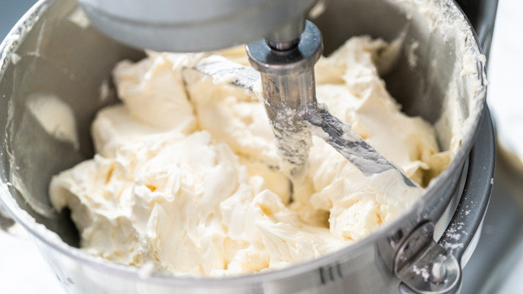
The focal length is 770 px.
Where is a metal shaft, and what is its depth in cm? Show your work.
Location: (289, 93)
Opposite edges: (294, 180), (307, 21)
Apparent size = sqrt((307 - 294)^2 + (180 - 21)^2) = 160 px
True size ≈ 7.5 cm
Depth = focal length * true size / apparent size = 770 * 7.5 / 160 = 36.1 cm
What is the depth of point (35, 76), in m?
0.45
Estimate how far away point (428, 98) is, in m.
0.47
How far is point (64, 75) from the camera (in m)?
0.47
